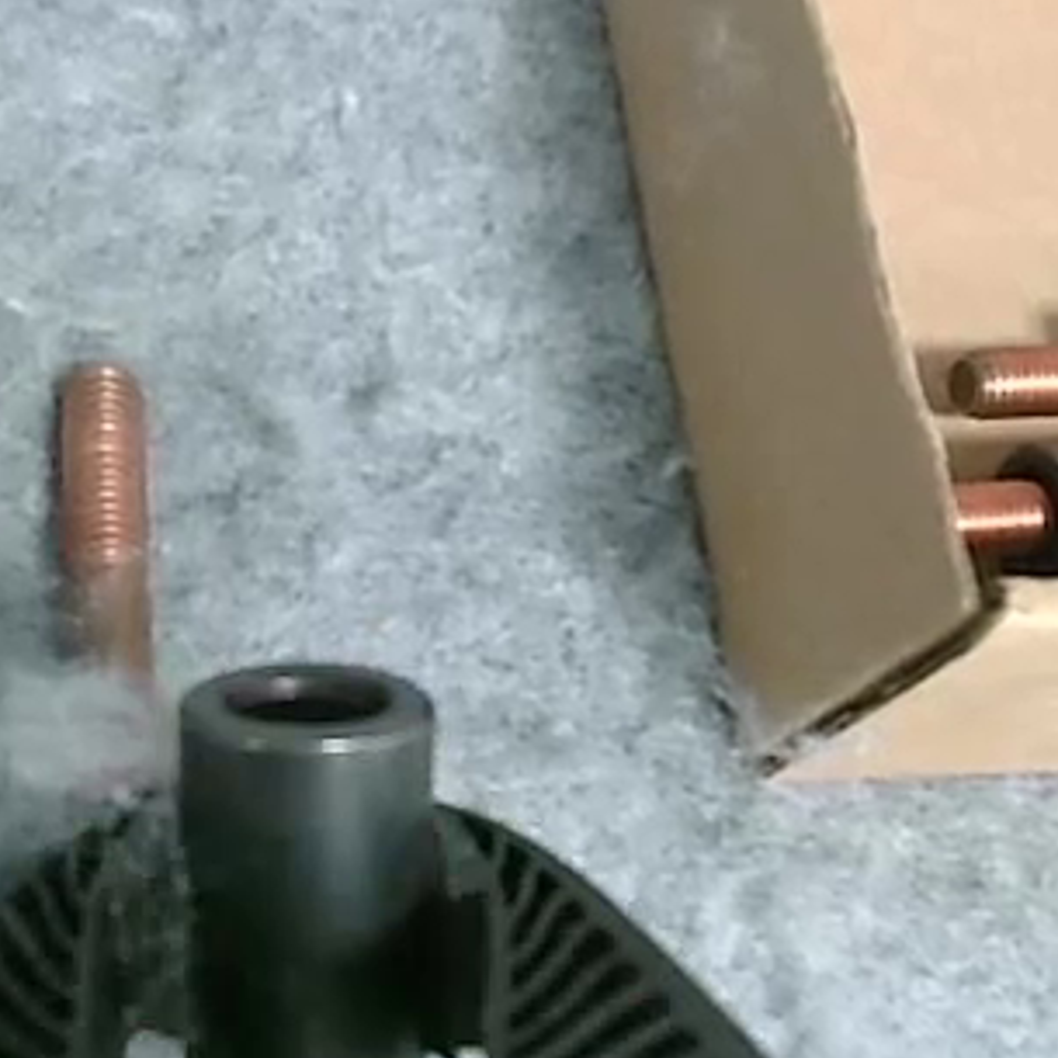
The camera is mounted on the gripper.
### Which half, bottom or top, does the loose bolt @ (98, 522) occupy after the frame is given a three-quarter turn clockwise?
Bottom

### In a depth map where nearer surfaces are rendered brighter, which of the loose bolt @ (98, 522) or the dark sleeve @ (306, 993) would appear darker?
The loose bolt

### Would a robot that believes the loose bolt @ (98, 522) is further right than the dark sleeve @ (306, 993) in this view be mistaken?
Yes

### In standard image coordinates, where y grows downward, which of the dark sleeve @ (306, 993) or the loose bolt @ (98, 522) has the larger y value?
The dark sleeve

